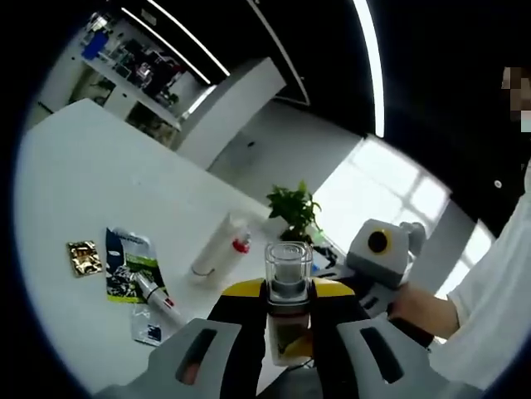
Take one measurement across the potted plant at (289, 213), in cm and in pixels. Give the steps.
Real span: about 28.6 cm
Opposite edges: (269, 216), (314, 211)
Span in the image = sqrt((314 - 269)^2 + (216 - 211)^2) = 45 px
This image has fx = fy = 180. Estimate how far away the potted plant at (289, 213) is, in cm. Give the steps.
Distance from the camera = focal length * real span / span in the image = 180 * 28.6 / 45 = 114.4 cm
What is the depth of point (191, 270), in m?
0.30
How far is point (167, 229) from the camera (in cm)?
37.1
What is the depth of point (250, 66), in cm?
216.2
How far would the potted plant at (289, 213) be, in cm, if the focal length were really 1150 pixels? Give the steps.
Distance from the camera = focal length * real span / span in the image = 1150 * 28.6 / 45 = 730.9 cm
